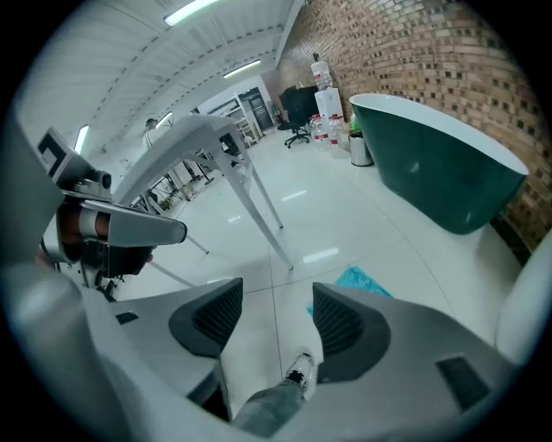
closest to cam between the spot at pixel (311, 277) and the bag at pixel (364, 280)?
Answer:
It looks like the bag at pixel (364, 280) is nearer.
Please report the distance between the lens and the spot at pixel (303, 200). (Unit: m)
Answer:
That's 1.047 metres.
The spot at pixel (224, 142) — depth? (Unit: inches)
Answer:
The depth is 80.7 inches.
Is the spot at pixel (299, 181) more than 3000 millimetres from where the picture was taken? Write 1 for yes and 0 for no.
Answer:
0
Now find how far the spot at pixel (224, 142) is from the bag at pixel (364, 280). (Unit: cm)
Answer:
265.6 centimetres or so.
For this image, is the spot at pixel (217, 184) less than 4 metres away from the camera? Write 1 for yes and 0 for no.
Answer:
1
